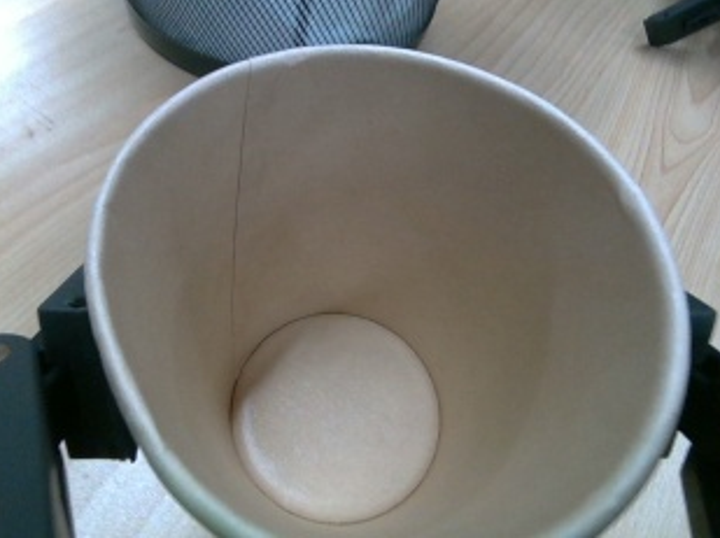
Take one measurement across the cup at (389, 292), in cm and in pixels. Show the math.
Real size ≈ 7.8 cm
Edge pixels: (89, 292), (681, 292)
Size in the image = 681 − 89 = 592 px
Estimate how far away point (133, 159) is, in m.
0.076
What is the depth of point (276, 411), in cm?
14.9
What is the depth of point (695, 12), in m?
0.302
